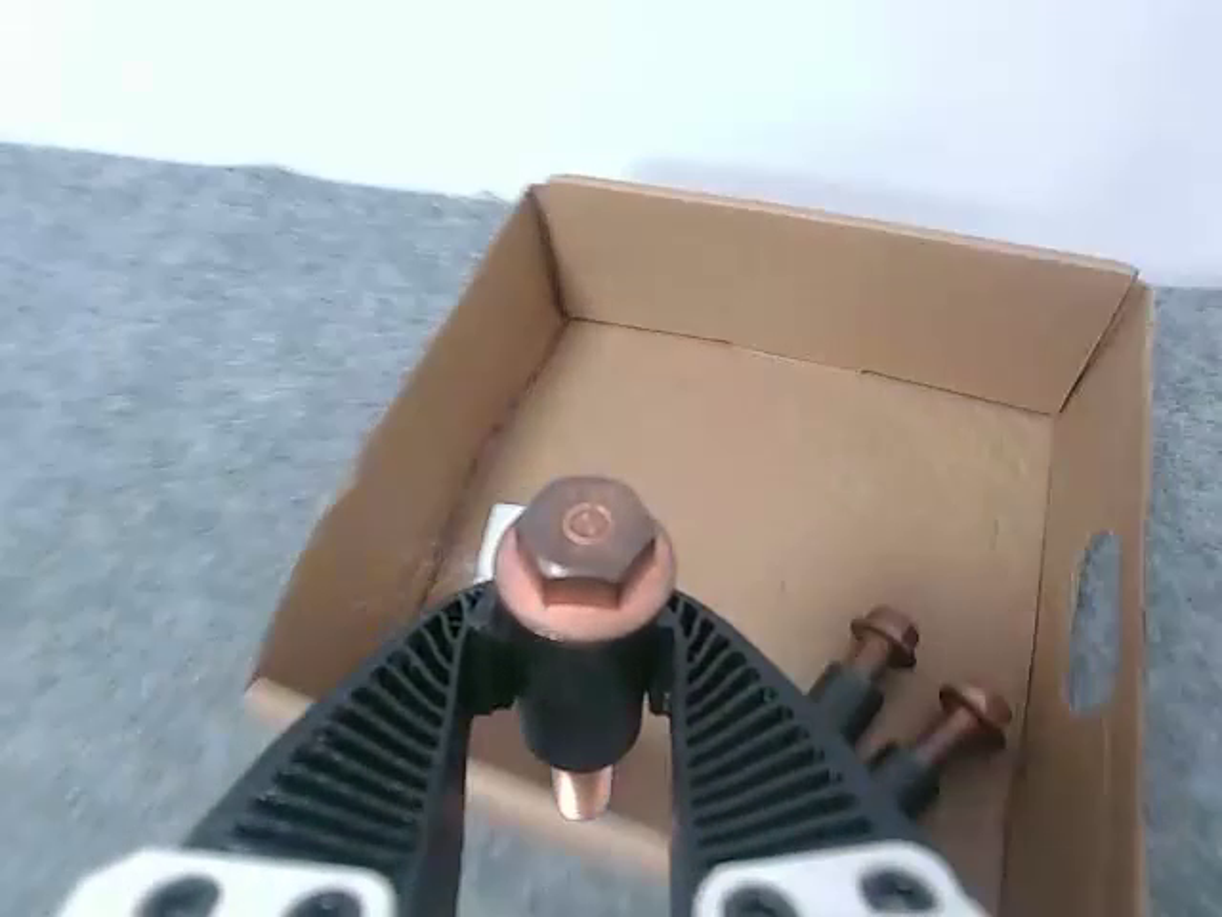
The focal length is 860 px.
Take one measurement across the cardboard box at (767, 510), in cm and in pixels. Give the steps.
True size ~ 20.0 cm
Edges: (390, 410), (1143, 611)
Apparent size = sqrt((1143 - 390)**2 + (611 - 410)**2) = 779 px
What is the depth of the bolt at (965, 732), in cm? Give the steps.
True size ~ 1.7 cm
Edges: (937, 717), (994, 748)
Apparent size = sqrt((994 - 937)**2 + (748 - 717)**2) = 65 px
Depth = focal length * true size / apparent size = 860 * 1.7 / 65 = 22.5 cm
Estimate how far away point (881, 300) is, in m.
0.290
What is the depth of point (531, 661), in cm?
11.5
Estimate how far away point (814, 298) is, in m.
0.299
